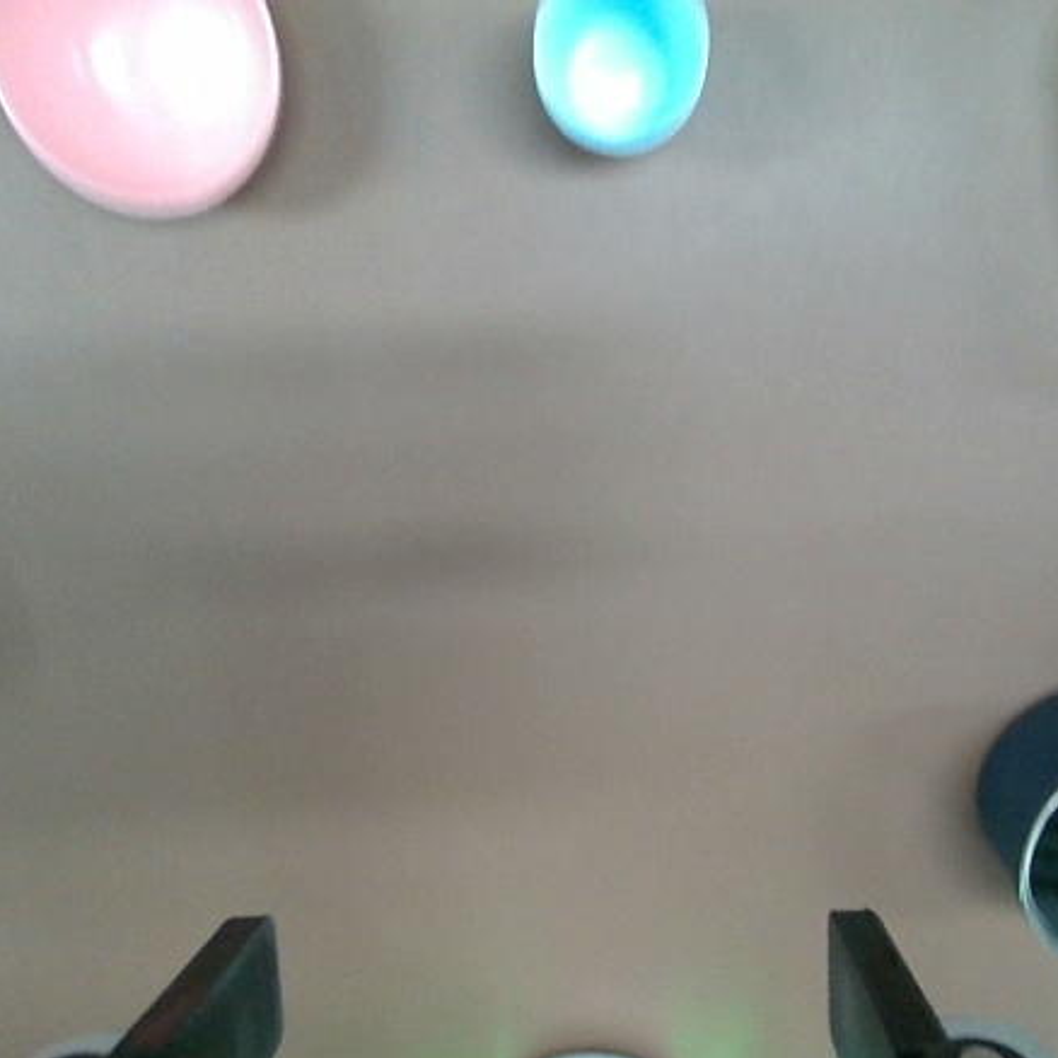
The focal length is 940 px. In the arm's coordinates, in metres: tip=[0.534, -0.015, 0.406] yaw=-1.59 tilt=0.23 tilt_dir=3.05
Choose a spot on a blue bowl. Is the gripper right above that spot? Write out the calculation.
Blue bowl: at (621, 66)
Going straight down, the gripper lands at: (603, 445)
Offset right in the image ~ 0.013 m
Offset up in the image ~ 0.197 m
Image right, in the arm's axes = (cos(yaw), sin(yaw)) = (cos(-1.59), sin(-1.59)) = (-0.019, -1.000)
Image up, in the arm's axes = (-sin(yaw), cos(yaw)) = (1.000, -0.019)
Move = offset right * image right + offset up * image up = 0.013 * (-0.019, -1.000) + 0.197 * (1.000, -0.019) = (0.197, -0.017) m
Target = tip + move = (0.534, -0.015) + (0.197, -0.017) = (0.731, -0.032) m
Distance to move = sqrt(0.197**2 + (-0.017)**2) = 0.198 m
Lined up (within 0.02 m)? 0.198 >= 0.02, so no
